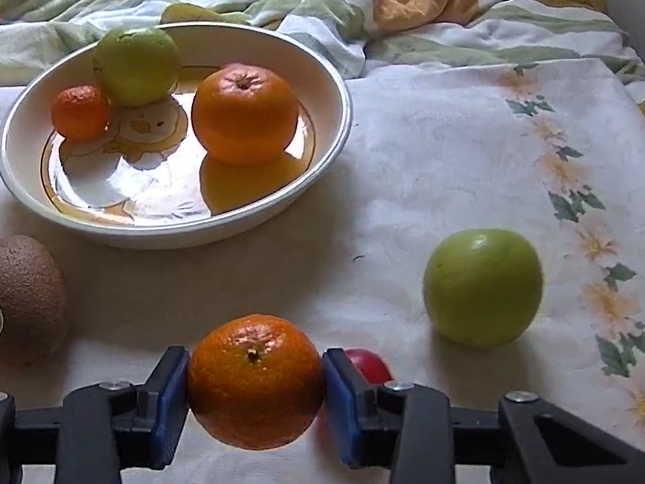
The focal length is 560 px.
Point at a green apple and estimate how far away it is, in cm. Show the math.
Position in the image: (136, 62)
Edge pixels: (93, 76), (180, 58)
Size in the image = sqrt((180 - 93)**2 + (76 - 58)**2) = 89 px
Physical size ~ 5.4 cm
Distance = focal length * physical size / size in the image = 560 * 5.4 / 89 = 34.0 cm
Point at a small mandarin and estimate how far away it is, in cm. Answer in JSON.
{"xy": [256, 381], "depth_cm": 11.6}
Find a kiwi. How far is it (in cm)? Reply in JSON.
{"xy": [11, 300], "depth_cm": 21.1}
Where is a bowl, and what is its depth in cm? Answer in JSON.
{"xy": [335, 127], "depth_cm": 29.1}
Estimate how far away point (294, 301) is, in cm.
25.0
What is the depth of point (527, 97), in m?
0.362
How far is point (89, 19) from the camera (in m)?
0.773
